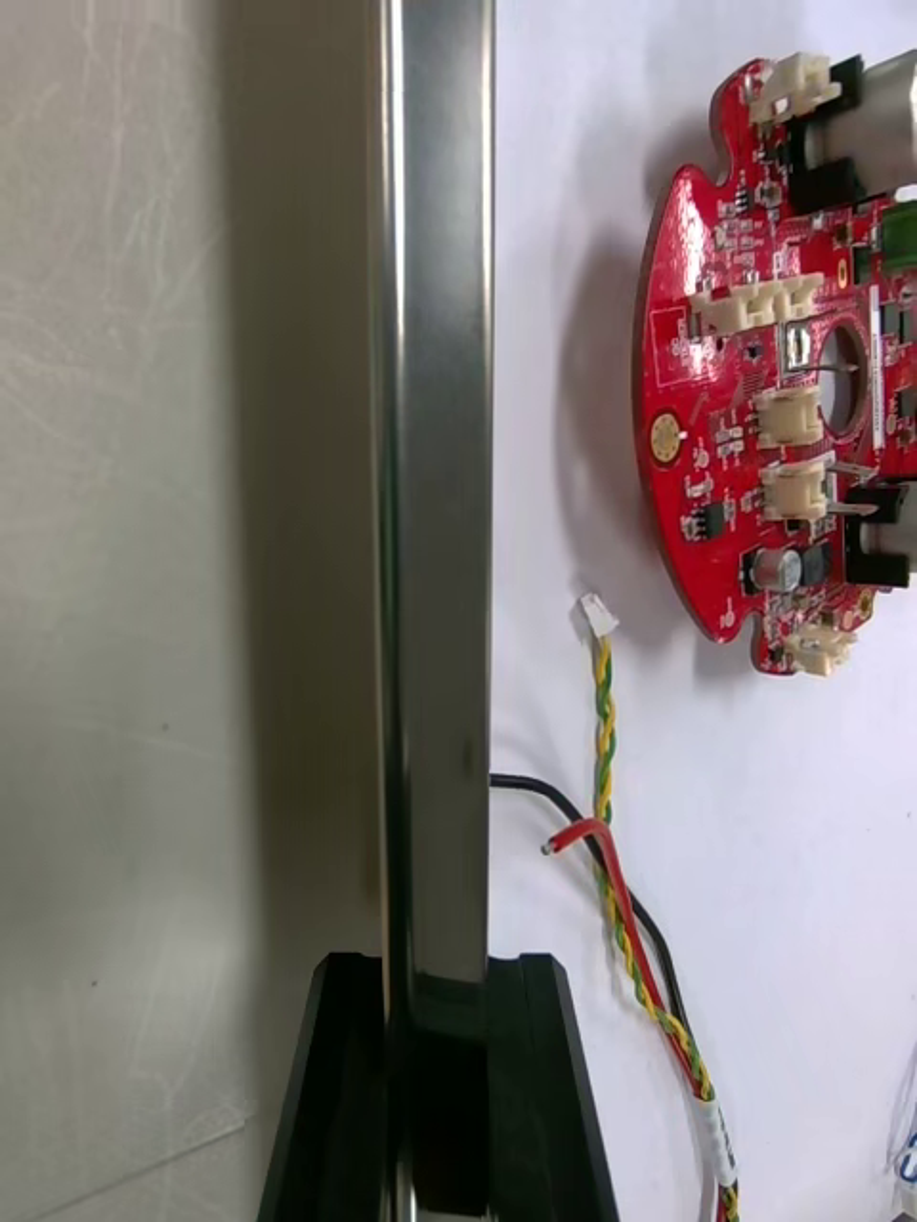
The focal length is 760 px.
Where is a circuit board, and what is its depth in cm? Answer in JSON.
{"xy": [736, 316], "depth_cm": 11.1}
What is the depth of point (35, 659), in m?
0.088
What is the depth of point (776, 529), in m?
0.128
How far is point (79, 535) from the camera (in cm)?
8.8
